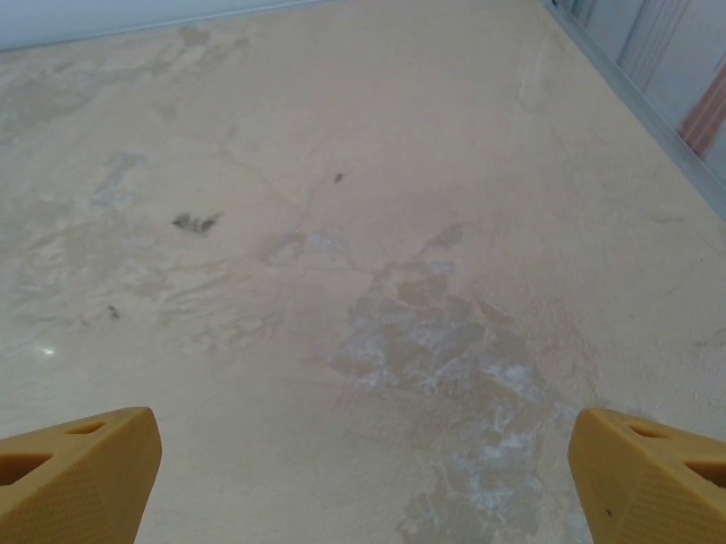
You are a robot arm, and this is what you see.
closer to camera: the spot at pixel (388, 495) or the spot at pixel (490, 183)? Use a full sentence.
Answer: The nearer to the camera, of the spot at pixel (388, 495) and the spot at pixel (490, 183), is the spot at pixel (388, 495).
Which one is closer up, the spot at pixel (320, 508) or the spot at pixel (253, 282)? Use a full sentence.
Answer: The spot at pixel (320, 508) and the spot at pixel (253, 282) differ in depth, and the closer of them is the spot at pixel (320, 508).
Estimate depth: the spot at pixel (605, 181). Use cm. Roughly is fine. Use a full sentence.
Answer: The z-distance from the camera to the spot at pixel (605, 181) is 29cm.
